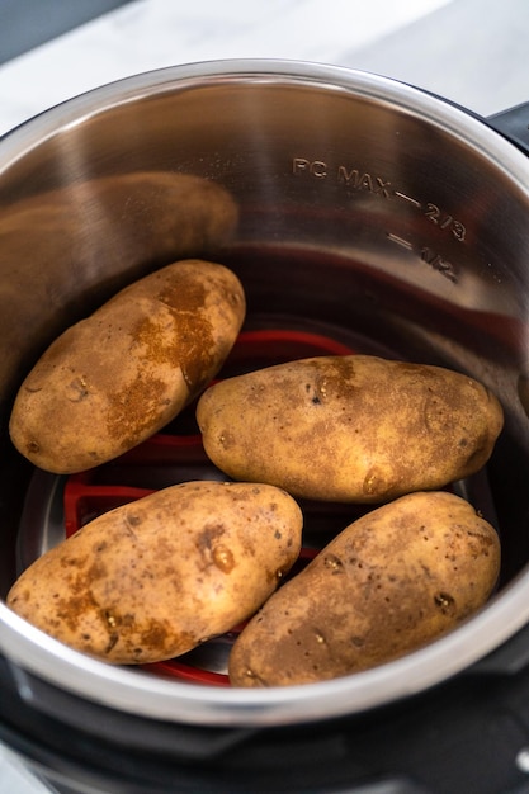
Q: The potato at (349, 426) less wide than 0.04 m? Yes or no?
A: no
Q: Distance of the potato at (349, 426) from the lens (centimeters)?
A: The depth is 54.3 cm.
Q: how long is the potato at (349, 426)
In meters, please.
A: Probably 0.124 m.
